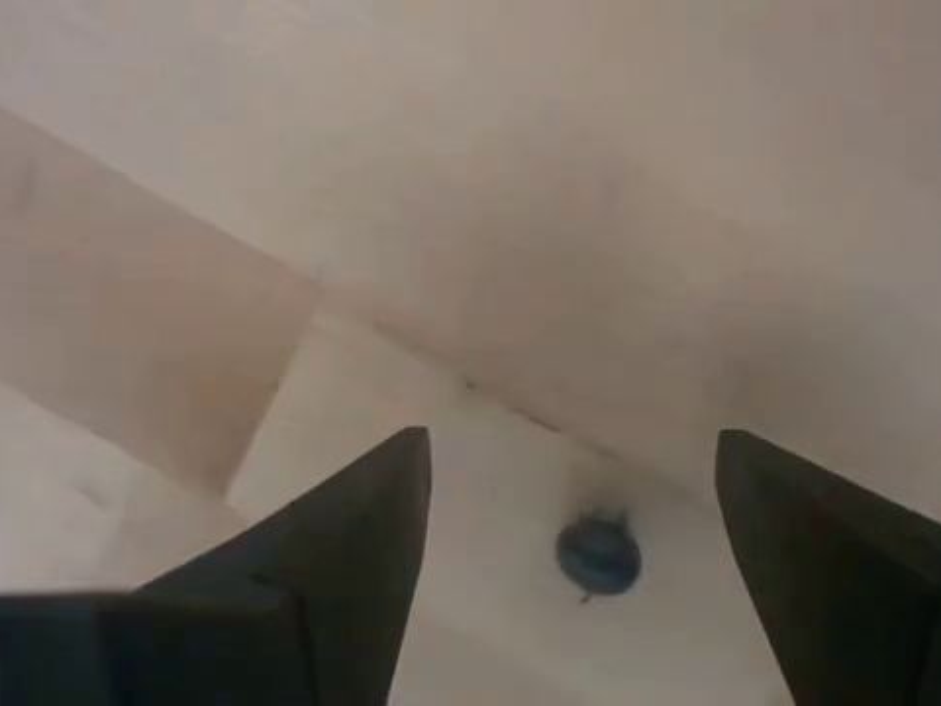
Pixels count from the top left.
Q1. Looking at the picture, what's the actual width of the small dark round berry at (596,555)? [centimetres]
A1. 1.6

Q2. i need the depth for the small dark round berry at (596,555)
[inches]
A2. 4.7

